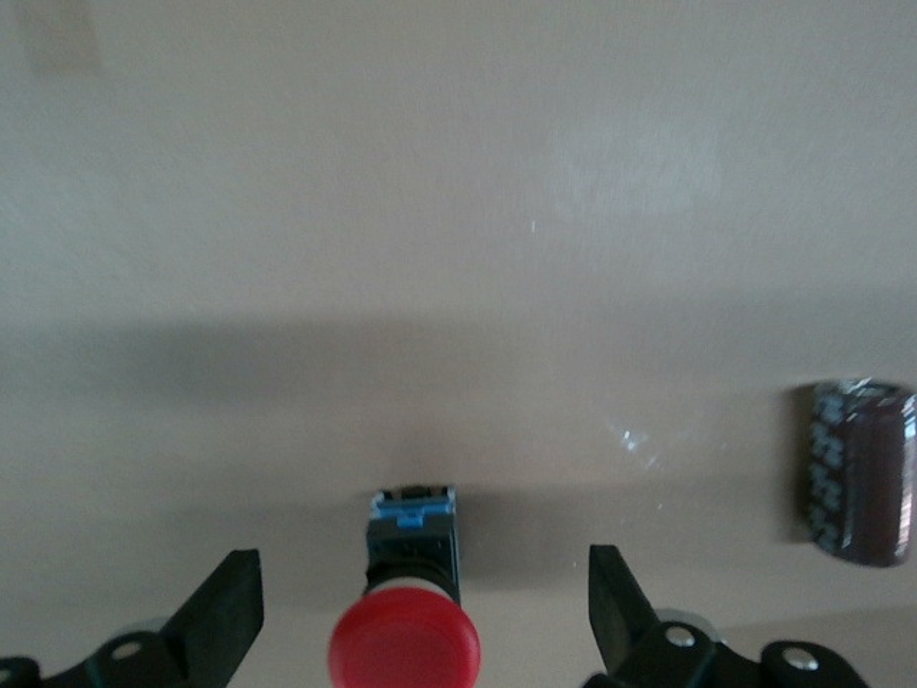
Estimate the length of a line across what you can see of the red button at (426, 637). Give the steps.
Physical span ≈ 3.7 cm
Opposite edges: (333, 637), (477, 637)
Span in pixels = 477 − 333 = 144 px
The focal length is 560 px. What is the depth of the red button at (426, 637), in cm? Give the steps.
Distance from the camera = focal length × physical span ÷ span in pixels = 560 × 3.7 ÷ 144 = 14.4 cm
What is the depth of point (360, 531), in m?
0.21
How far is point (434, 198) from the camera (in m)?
0.20
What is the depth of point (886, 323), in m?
0.21
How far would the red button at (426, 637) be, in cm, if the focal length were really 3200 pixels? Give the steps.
Distance from the camera = focal length × physical span ÷ span in pixels = 3200 × 3.7 ÷ 144 = 82.2 cm
